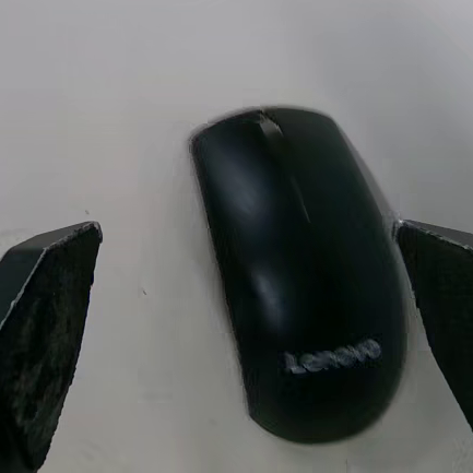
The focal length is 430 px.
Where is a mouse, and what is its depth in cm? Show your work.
Pixel: (300, 233)
Opposite edges: (271, 107), (345, 437)
Apparent size = √((345 - 271)² + (437 - 107)²) = 338 px
Real size ≈ 11.2 cm
Distance from the camera = focal length × real size / apparent size = 430 × 11.2 / 338 = 14.2 cm
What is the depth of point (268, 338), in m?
0.123
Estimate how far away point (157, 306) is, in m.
0.141
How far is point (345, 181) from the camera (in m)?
0.146
